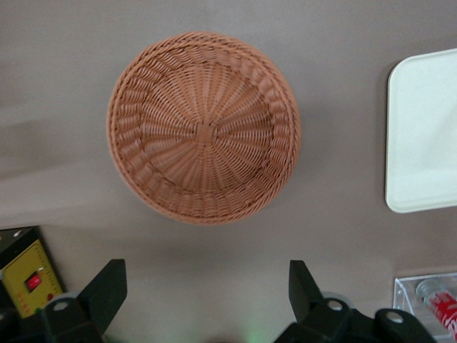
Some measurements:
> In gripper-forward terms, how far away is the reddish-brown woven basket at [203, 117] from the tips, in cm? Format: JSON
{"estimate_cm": 30.6}
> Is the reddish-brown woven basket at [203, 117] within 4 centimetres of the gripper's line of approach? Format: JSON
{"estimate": false}
